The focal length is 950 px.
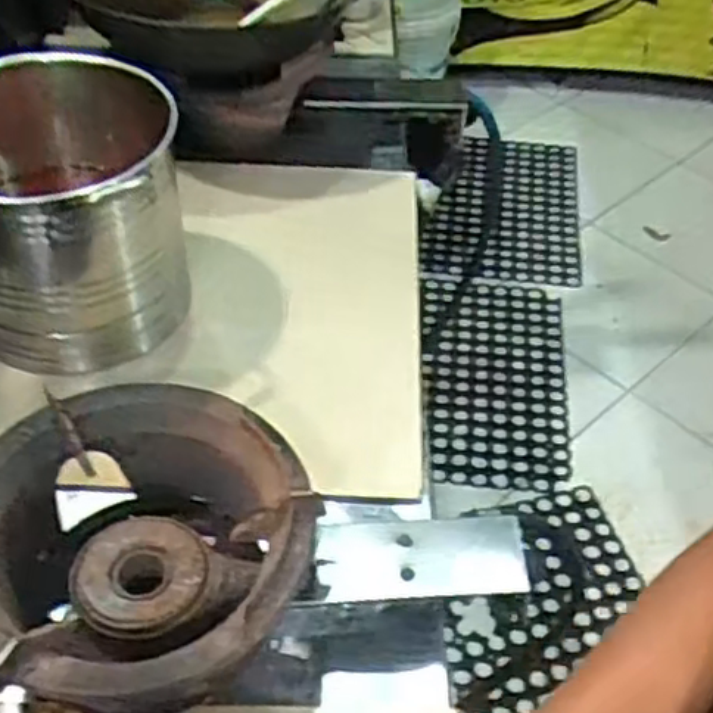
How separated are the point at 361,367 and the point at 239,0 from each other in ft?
1.97

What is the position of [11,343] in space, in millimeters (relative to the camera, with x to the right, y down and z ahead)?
(-399, -14, 1106)

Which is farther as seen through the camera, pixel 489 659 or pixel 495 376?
pixel 495 376

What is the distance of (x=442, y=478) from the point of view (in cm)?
184.0

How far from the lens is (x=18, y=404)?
3.548ft

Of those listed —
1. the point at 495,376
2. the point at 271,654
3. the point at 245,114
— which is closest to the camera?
the point at 271,654

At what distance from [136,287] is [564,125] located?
1.87 m

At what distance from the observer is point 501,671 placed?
155.0 centimetres

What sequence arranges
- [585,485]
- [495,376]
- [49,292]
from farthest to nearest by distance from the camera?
1. [495,376]
2. [585,485]
3. [49,292]

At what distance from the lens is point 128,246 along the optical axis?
3.547 feet

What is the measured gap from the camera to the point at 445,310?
2.22 meters

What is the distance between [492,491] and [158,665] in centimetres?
121.7

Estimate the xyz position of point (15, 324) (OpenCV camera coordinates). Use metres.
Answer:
(-0.387, -0.035, 1.087)

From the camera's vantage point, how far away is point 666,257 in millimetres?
2435

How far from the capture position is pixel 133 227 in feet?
3.54

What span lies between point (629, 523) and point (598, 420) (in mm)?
278

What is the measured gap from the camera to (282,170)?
143.1 centimetres

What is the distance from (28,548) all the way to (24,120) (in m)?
0.50

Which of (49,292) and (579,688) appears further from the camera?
(49,292)

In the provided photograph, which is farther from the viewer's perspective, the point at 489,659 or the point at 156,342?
the point at 489,659

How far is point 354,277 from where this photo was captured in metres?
1.45

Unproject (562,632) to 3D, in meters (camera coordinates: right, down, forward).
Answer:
(0.351, 0.472, 1.584)

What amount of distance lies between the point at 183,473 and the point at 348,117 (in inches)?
29.90
